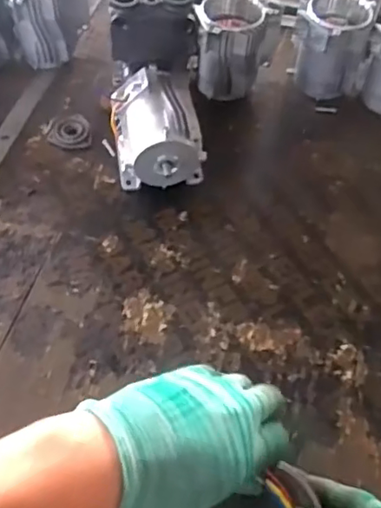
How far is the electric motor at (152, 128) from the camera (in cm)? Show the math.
Opposite edges: (153, 65), (153, 186)
Real size: about 17.4 cm
Size in the image = 186 - 65 = 121 px
Focal length: about 570 px
Distance = focal length * real size / size in the image = 570 * 17.4 / 121 = 82.0 cm
